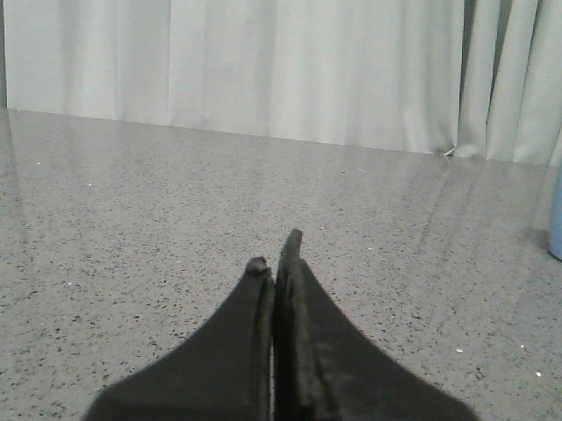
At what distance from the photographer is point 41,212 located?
39.3 cm

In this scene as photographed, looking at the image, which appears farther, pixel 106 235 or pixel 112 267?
pixel 106 235

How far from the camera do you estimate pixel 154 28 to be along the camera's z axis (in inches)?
28.50

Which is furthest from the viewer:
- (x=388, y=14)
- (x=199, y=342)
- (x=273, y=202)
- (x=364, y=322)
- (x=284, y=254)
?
(x=388, y=14)

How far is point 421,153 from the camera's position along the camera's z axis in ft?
2.611

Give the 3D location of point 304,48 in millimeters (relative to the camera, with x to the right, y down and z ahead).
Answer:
(38, -244, 738)

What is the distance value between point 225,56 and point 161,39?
0.360 ft

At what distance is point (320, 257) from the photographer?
36.4 centimetres

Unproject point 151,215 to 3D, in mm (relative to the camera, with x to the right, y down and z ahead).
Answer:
(-124, 23, 411)

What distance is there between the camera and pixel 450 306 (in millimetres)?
312

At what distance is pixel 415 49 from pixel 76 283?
2.125ft

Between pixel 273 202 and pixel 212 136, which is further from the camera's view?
pixel 212 136

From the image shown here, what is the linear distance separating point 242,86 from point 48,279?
534 mm

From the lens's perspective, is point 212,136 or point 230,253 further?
point 212,136

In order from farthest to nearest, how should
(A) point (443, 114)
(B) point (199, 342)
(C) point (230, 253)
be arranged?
(A) point (443, 114) > (C) point (230, 253) > (B) point (199, 342)

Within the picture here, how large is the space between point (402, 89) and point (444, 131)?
111mm

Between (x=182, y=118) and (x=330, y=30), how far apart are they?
302 mm

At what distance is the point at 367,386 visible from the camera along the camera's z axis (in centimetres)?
6.4

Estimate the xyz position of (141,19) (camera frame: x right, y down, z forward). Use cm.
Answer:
(-23.2, -28.4, 71.9)

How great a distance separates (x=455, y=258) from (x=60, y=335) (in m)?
0.315

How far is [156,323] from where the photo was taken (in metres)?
0.261

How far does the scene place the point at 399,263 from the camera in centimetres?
36.8

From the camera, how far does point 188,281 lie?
0.307 metres
